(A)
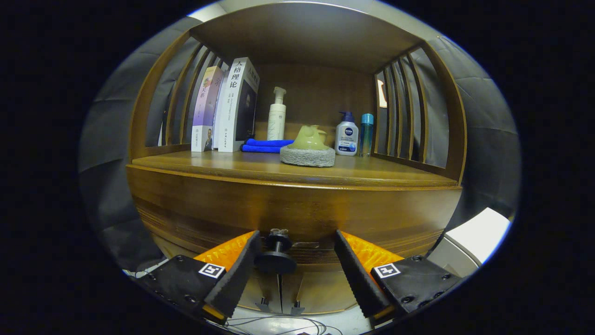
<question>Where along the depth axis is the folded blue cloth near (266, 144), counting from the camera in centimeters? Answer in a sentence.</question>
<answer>The folded blue cloth near (266, 144) lies at roughly 30.7cm from the camera.</answer>
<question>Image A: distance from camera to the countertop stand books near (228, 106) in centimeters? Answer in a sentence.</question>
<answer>The scene depth at the countertop stand books near (228, 106) is 25.8cm.</answer>
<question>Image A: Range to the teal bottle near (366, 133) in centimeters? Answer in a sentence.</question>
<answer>The distance between the lens and the teal bottle near (366, 133) is 37.4cm.</answer>
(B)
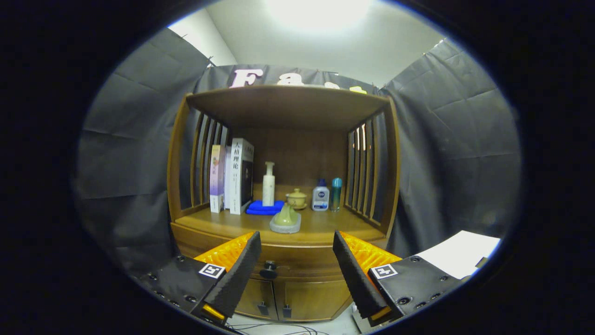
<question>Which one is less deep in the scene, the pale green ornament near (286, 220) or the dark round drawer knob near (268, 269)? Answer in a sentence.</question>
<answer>Of the dark round drawer knob near (268, 269) and the pale green ornament near (286, 220), the one nearer the lens is the dark round drawer knob.</answer>
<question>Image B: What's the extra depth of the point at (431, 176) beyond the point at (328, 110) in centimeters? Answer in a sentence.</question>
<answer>The depth of the point at (431, 176) exceeds that of the point at (328, 110) by 28.5cm.</answer>
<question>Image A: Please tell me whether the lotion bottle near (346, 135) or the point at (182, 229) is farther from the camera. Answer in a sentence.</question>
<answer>Between the lotion bottle near (346, 135) and the point at (182, 229), the greater distance from the camera belongs to the lotion bottle near (346, 135).</answer>
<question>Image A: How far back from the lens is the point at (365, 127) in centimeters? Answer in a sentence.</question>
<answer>From where the picture was taken, the point at (365, 127) is about 37.2cm away.</answer>
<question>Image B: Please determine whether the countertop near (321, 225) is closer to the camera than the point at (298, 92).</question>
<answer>No.</answer>
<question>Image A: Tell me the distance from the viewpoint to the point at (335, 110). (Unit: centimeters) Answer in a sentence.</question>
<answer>The camera sees the point at (335, 110) at a depth of 44.2cm.</answer>
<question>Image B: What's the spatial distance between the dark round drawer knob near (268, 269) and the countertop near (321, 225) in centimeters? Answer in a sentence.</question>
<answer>A straight line from the dark round drawer knob near (268, 269) to the countertop near (321, 225) would be 19.2cm long.</answer>
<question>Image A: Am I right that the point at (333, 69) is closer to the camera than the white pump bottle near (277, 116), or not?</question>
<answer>No.</answer>
